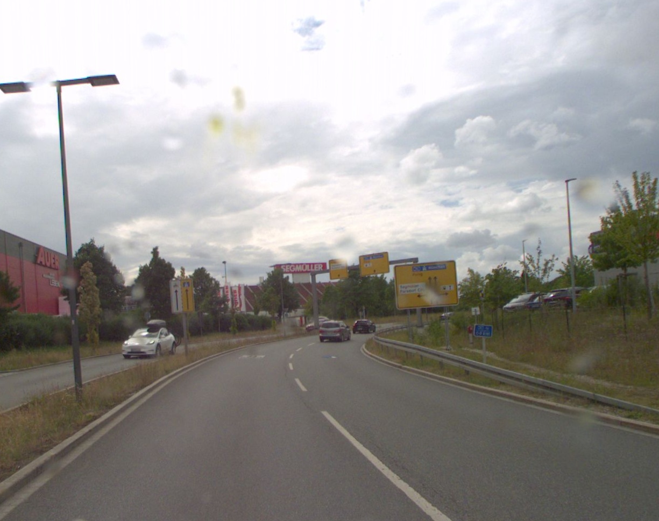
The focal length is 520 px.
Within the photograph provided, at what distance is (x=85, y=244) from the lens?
143 ft

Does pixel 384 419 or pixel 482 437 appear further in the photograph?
pixel 384 419

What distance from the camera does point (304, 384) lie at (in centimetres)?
1365

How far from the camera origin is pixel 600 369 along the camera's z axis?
14216mm

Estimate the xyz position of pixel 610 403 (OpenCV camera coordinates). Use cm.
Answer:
(452, 241, 955)

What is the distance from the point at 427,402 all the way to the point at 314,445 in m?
4.50

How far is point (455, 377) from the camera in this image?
14.6 m

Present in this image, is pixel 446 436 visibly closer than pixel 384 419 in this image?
Yes

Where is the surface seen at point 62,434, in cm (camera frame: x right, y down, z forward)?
(-362, 231, 632)

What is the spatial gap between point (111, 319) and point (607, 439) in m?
47.1

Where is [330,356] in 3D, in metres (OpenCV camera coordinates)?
(-0.11, 4.51, 25.02)

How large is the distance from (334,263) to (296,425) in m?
48.8

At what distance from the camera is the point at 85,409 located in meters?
8.91

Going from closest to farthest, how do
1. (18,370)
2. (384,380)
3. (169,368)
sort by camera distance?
(384,380) < (169,368) < (18,370)

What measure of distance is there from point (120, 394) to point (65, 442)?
5.31 meters

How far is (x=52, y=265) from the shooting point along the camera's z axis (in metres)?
58.0

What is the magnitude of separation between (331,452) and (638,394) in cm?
698

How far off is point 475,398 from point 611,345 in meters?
7.57

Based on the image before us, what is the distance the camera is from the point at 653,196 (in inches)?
768

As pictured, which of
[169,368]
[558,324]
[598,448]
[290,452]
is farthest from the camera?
[558,324]

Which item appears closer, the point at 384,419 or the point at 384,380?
the point at 384,419

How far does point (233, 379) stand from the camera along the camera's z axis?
47.4ft

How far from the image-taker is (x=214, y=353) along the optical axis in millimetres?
26012
